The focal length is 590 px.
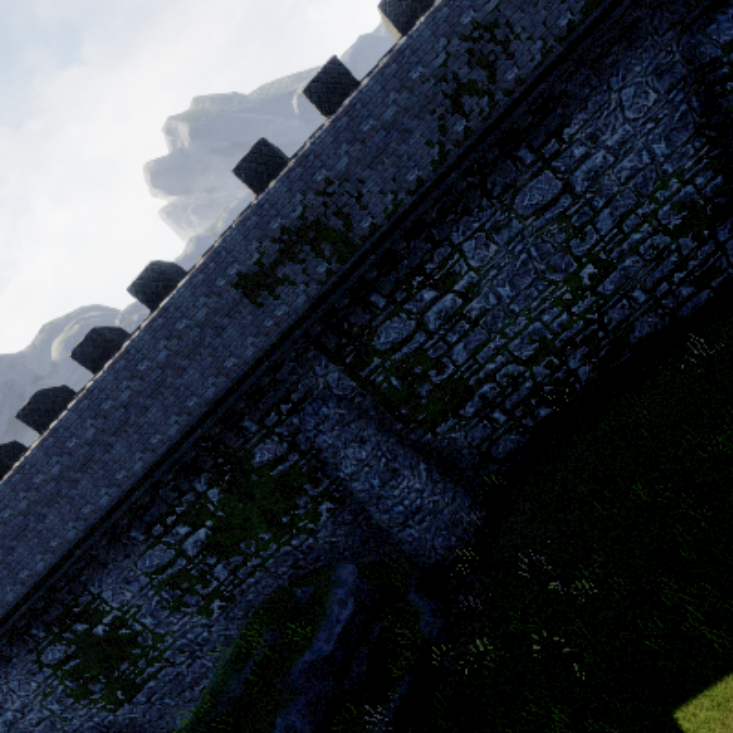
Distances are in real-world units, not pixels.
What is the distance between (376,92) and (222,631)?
1664 centimetres

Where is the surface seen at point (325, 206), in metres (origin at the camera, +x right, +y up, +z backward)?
(-0.94, 3.73, -13.71)

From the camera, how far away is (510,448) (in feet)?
56.5

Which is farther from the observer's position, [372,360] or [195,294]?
[372,360]

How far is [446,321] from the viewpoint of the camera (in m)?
15.6

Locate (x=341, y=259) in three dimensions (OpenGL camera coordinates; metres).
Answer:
(-0.58, 2.59, -14.21)

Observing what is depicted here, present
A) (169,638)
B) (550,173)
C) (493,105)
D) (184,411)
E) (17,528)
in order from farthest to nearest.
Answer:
(169,638) > (17,528) > (184,411) > (550,173) > (493,105)

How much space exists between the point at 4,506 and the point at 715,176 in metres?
20.6

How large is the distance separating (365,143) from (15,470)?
12.3 metres

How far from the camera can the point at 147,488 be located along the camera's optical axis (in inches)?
644

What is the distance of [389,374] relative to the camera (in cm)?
1603

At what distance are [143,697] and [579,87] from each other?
74.3 ft

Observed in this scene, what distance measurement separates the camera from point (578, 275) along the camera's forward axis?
15312 millimetres

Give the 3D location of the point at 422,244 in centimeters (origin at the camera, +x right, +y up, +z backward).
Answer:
(142, 306, -1472)

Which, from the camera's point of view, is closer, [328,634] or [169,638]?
[328,634]

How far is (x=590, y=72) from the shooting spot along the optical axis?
13448 millimetres

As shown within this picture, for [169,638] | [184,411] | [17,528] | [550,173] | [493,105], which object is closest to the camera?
[493,105]

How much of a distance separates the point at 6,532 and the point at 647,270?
1889 centimetres

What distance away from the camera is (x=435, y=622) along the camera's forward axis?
14.7m

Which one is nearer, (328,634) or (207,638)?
(328,634)

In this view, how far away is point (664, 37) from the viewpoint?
13.3 meters

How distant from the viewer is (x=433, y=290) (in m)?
15.2

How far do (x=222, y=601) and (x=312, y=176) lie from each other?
13326mm
